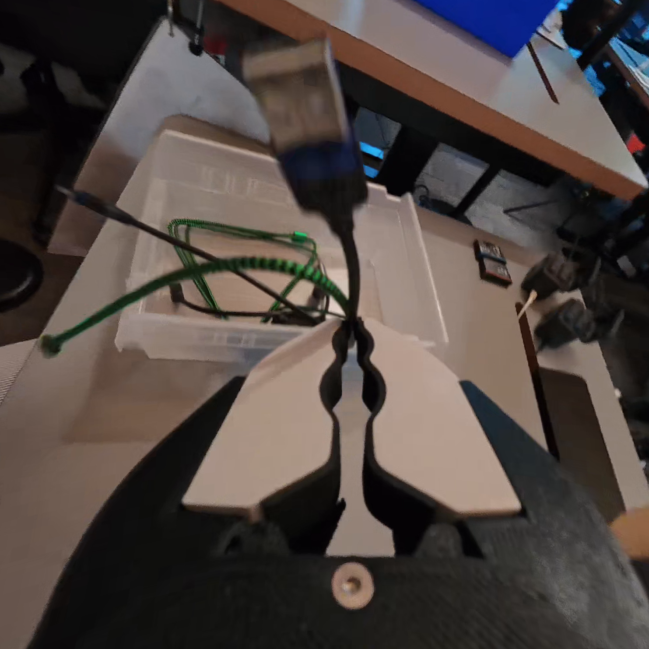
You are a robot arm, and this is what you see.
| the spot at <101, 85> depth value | 42.5 inches |
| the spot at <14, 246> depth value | 42.8 inches |
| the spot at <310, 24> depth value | 17.7 inches |
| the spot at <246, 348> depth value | 13.6 inches |
